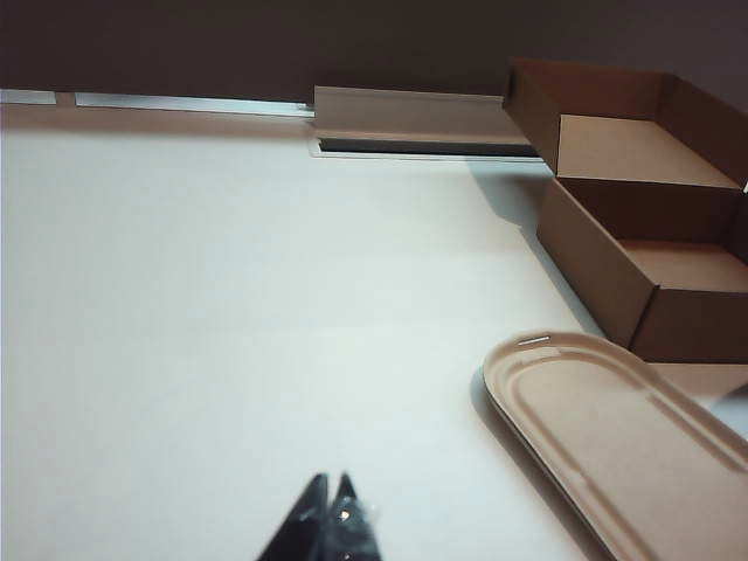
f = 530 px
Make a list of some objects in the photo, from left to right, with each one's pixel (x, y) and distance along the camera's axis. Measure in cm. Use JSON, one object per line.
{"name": "brown cardboard box", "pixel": [645, 214], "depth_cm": 52.8}
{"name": "beige oval tray", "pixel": [655, 475], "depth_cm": 29.2}

